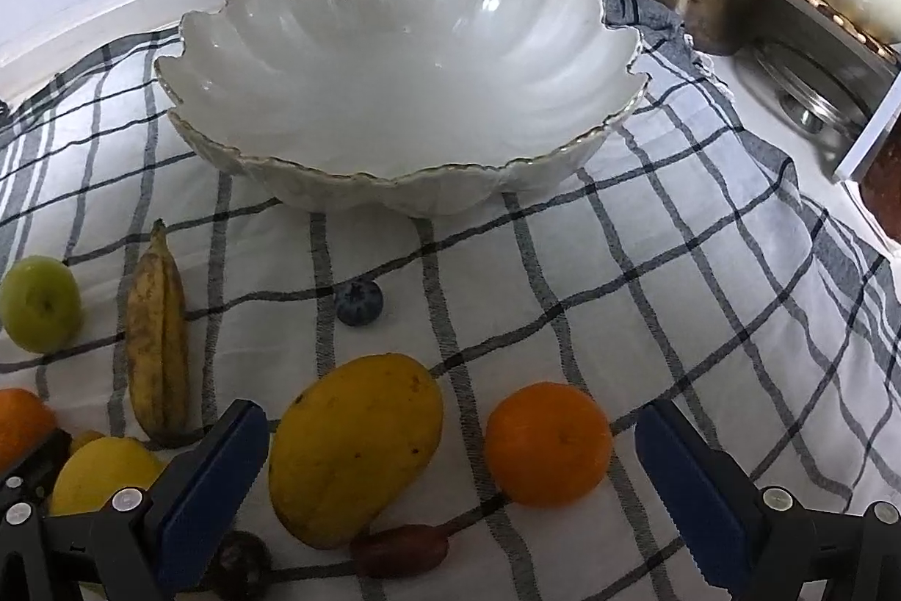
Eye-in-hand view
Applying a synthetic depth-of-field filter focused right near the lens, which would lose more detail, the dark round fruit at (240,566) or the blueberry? the blueberry
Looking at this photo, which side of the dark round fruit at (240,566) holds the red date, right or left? right
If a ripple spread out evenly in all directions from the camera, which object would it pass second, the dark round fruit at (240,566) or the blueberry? the blueberry
